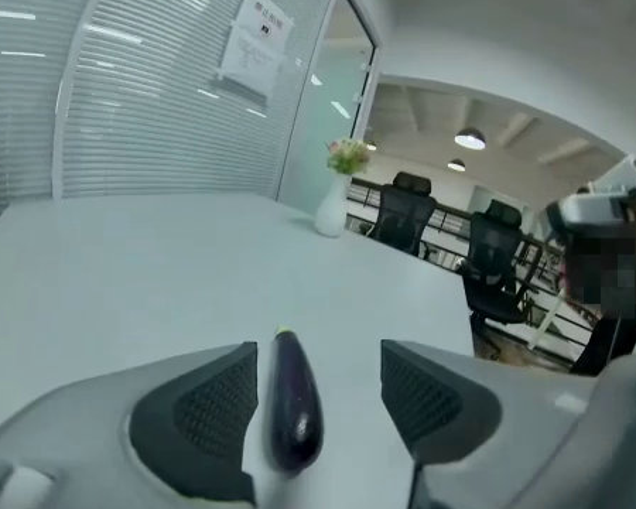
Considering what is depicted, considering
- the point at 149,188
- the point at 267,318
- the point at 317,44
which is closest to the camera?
the point at 267,318

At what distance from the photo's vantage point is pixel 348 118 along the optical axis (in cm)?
179.1

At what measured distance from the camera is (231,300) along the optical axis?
0.30m

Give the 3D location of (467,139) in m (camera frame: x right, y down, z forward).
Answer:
(2.434, -1.865, 2.751)

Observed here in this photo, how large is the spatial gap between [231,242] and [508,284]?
2.20 meters

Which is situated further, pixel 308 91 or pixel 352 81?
pixel 352 81

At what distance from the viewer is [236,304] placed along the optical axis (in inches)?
11.62

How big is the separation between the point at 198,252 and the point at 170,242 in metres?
0.07

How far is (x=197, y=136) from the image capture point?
0.75 meters

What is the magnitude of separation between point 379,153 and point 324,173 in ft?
11.09

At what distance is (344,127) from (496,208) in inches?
61.26

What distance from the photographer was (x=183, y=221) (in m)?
0.52

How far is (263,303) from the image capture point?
315 mm

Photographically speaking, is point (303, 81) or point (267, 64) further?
point (303, 81)

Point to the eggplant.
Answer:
[293,407]

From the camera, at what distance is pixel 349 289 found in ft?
1.38

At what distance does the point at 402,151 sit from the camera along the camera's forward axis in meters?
4.27

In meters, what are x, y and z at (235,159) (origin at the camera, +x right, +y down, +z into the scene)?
(-0.412, -0.466, 0.960)
